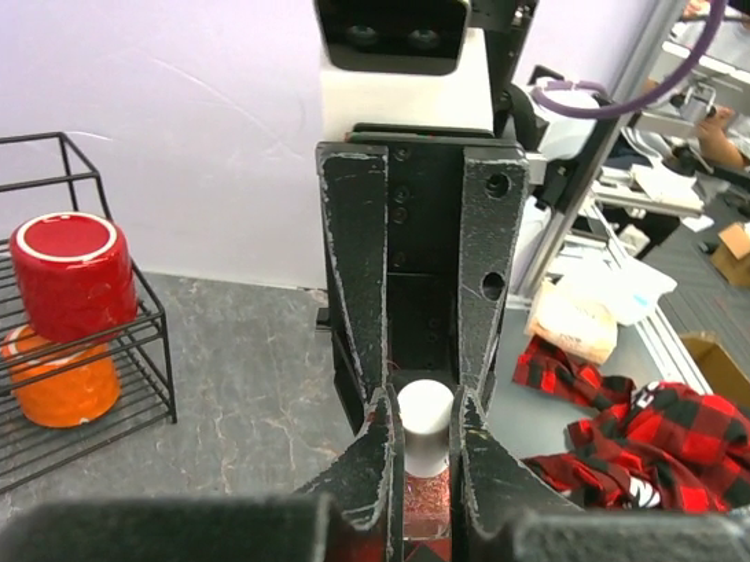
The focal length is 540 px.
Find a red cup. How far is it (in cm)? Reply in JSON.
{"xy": [70, 260], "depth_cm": 42.6}
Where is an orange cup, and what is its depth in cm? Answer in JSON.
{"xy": [67, 399], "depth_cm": 52.5}
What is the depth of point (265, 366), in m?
0.691
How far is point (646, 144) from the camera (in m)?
1.485
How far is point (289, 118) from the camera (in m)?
0.686
